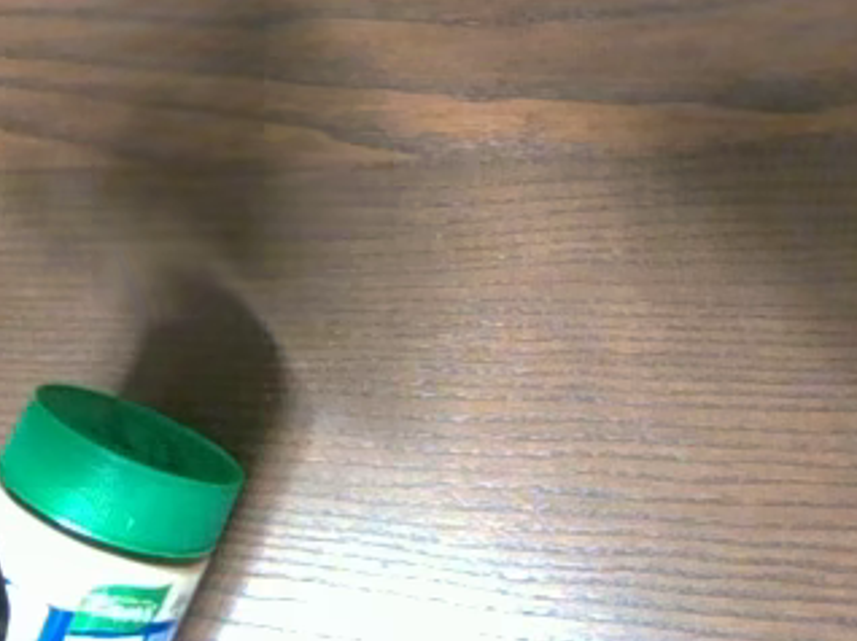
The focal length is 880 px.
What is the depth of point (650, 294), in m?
0.266
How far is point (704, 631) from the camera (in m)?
0.248
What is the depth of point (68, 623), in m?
0.223
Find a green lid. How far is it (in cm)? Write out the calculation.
Pixel: (109, 467)
Endpoints: (19, 424), (221, 525)
Apparent size = √((221 − 19)² + (525 − 424)²) = 226 px
Real size ≈ 6.1 cm
Depth = focal length × real size ÷ apparent size = 880 × 6.1 ÷ 226 = 23.8 cm
